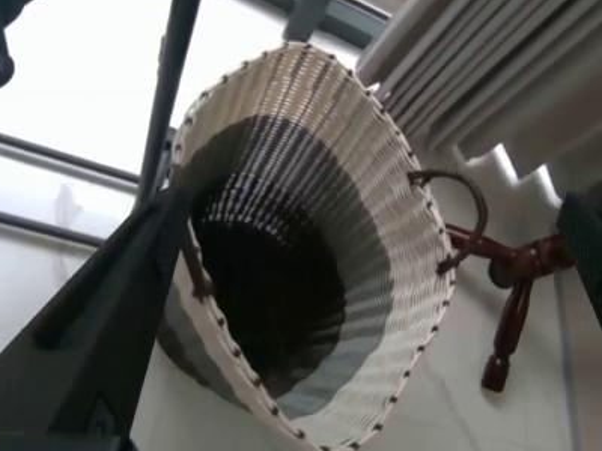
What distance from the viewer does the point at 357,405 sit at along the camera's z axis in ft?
2.161

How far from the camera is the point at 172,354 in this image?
909 mm

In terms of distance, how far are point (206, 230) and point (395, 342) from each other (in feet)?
1.404

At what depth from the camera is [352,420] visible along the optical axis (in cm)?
62.3

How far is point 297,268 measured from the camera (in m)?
1.002

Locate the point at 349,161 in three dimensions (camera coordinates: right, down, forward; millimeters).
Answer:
(90, -116, 881)

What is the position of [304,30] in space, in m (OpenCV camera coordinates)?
(0.012, -0.522, 1.299)

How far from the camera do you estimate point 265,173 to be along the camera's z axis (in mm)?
966

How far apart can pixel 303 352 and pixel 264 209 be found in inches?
11.56

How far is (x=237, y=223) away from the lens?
3.238ft

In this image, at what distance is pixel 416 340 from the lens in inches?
26.42

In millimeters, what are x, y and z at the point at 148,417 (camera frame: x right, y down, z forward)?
(-267, 338, 880)

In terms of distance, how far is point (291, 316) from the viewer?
3.174 ft

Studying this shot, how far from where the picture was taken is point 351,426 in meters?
0.609
